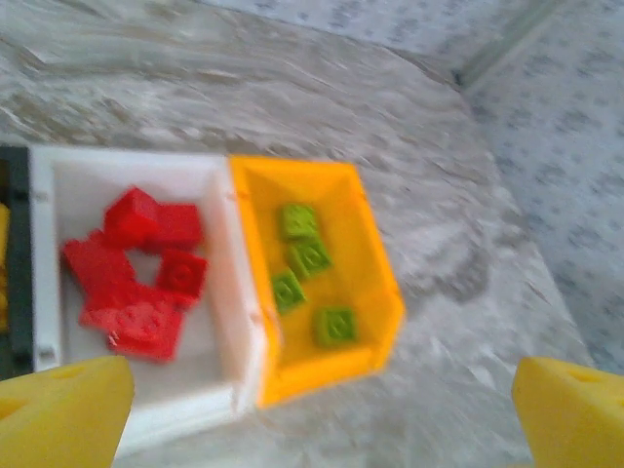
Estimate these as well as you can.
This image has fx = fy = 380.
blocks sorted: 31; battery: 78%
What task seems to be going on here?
Sorting toy blocks by colour
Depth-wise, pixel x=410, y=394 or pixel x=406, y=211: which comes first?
pixel x=410, y=394
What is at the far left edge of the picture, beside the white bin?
A black bin
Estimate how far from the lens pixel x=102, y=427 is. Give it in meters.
0.083 meters
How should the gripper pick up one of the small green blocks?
Close the fingers gently on two opposite sides of the block and lift it straight up.
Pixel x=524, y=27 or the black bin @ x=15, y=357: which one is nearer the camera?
the black bin @ x=15, y=357
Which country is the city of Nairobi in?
Nairobi is in Kenya.
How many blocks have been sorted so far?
So far, 31 blocks have been sorted.
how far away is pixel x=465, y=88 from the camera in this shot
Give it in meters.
0.744 meters
